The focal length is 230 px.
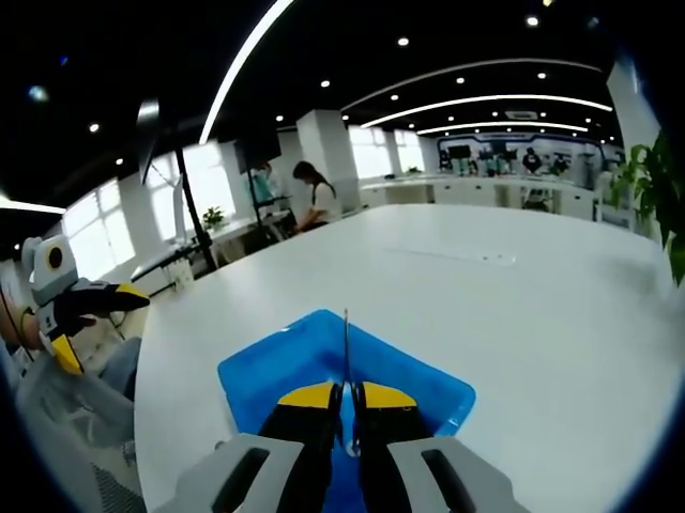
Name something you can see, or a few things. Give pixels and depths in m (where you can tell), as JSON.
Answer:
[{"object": "blue container", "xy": [428, 390], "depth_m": 0.126}, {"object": "tweezers", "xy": [347, 348]}]

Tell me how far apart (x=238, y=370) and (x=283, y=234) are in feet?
7.344

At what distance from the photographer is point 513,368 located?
0.153m

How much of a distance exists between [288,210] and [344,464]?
2.378 m

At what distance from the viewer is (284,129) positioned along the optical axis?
4.097 m

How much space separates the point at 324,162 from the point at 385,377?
13.660ft

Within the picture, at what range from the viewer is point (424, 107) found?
12.304ft

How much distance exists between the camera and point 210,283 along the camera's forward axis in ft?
1.820

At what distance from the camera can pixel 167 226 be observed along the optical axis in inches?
119.70

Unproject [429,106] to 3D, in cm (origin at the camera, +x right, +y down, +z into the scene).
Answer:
(182.9, -367.1, 364.8)

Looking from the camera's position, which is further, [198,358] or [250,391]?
[198,358]

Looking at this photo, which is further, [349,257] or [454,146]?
[454,146]

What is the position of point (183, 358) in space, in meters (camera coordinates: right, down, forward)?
(-0.244, 0.127, 0.258)

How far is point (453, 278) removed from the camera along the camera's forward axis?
32.9 centimetres

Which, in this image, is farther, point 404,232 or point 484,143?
point 484,143

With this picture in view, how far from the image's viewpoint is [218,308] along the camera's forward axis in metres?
0.396

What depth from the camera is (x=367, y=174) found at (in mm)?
5072

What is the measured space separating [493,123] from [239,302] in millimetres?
6406
